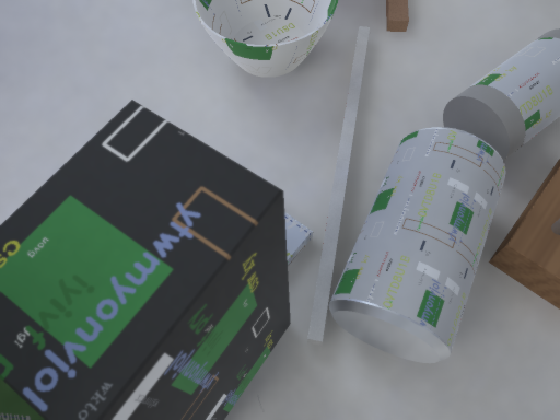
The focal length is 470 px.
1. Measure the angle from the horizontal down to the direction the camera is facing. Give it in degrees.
63°
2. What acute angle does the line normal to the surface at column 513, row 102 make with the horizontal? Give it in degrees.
75°
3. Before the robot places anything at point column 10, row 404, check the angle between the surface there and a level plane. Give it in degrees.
90°
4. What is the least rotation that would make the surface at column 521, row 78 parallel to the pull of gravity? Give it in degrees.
84°
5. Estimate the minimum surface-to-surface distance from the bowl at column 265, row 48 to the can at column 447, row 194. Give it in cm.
10 cm
